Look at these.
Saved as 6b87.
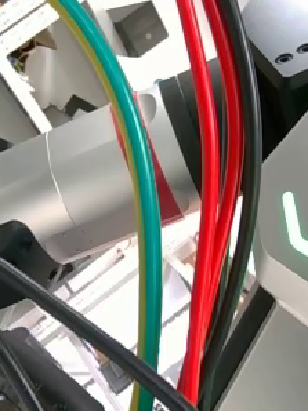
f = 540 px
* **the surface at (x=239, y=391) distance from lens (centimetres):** 17.7
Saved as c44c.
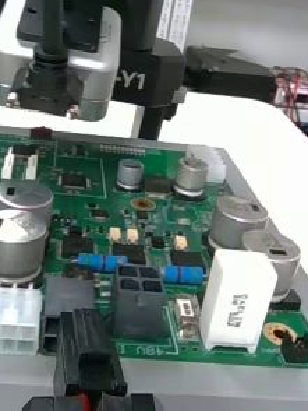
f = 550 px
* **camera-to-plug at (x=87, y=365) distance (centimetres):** 11.0
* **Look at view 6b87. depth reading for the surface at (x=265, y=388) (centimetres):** 17.0
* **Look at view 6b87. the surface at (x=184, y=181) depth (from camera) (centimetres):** 32.1
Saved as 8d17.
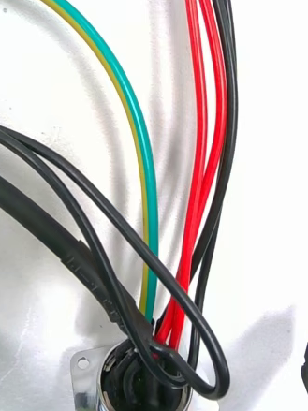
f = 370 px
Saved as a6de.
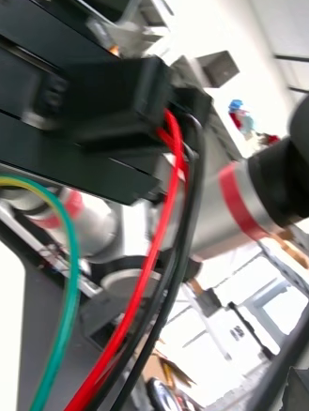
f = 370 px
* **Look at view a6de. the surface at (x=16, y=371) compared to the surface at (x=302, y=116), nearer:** surface at (x=302, y=116)
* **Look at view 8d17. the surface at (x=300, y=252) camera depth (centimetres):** 10.4
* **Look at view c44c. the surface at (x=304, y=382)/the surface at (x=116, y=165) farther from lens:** surface at (x=116, y=165)
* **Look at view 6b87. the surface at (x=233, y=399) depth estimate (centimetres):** 17.7
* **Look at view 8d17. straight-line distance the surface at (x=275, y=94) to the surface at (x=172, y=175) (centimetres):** 3.3
